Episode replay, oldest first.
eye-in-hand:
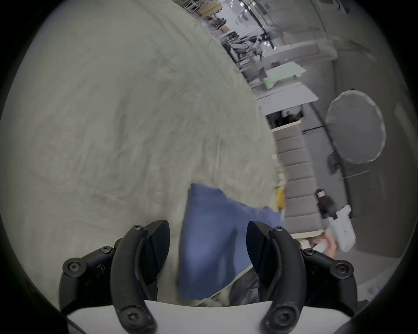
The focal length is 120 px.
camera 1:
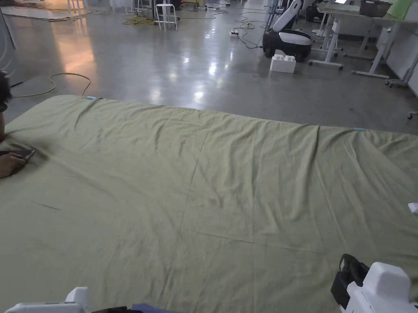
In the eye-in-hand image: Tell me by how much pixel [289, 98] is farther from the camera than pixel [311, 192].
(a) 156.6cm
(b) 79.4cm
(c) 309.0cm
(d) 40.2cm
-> a
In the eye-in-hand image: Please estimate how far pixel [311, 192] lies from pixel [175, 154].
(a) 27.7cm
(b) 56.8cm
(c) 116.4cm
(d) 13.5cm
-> c
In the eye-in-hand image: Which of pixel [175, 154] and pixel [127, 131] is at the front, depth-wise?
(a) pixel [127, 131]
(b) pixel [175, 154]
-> a
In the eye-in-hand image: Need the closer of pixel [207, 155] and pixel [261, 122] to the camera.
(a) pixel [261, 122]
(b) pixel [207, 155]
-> b
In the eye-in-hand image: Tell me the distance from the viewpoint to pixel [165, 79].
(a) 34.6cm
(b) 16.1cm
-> b
